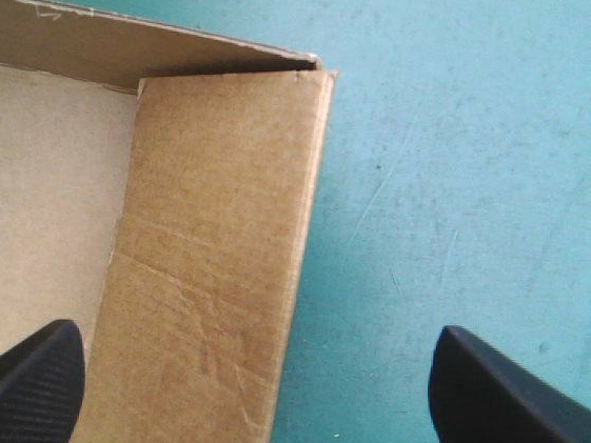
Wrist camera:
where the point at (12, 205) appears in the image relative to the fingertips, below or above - Above
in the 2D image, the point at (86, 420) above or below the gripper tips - Below
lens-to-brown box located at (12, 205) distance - 27.1 cm
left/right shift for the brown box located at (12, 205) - Left: 12.6 cm
